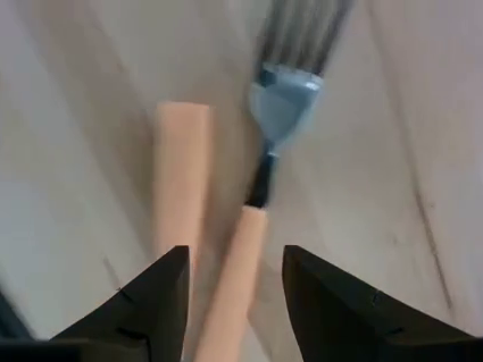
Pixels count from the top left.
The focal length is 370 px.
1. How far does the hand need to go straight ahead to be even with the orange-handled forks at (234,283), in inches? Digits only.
1.4
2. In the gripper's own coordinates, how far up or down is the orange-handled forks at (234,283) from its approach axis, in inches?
down: 1.1
